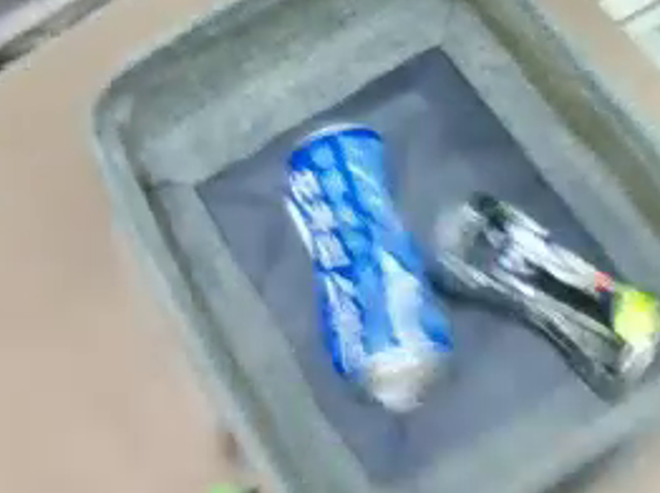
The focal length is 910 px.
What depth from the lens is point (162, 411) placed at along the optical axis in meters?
0.464

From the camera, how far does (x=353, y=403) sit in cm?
44.3

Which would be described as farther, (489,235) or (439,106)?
(439,106)

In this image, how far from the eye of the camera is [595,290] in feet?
1.321

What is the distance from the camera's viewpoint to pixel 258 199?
0.492m

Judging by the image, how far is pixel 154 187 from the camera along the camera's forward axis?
498 millimetres

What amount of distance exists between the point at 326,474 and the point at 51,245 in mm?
210

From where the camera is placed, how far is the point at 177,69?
472mm

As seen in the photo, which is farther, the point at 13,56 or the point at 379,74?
the point at 13,56

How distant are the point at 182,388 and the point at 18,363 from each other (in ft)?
0.331

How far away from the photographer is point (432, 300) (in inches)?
16.26

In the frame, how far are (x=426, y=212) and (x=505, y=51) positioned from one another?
10.2 cm

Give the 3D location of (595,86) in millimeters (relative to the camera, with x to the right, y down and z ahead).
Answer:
(121, -74, 402)

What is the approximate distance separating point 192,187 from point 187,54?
0.074 m

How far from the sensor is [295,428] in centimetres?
44.1

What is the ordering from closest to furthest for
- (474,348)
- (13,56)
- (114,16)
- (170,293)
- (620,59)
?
(170,293)
(474,348)
(620,59)
(114,16)
(13,56)

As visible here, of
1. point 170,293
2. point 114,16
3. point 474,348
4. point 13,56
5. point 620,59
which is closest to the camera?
point 170,293

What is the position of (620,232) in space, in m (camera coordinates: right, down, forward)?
(0.147, -0.007, 0.445)

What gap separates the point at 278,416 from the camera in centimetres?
44.4

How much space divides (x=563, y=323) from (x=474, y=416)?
6.2 centimetres

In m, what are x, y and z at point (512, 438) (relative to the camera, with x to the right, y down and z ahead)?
(0.085, 0.092, 0.420)

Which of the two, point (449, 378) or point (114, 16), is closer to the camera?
point (449, 378)

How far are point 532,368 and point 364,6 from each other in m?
0.220
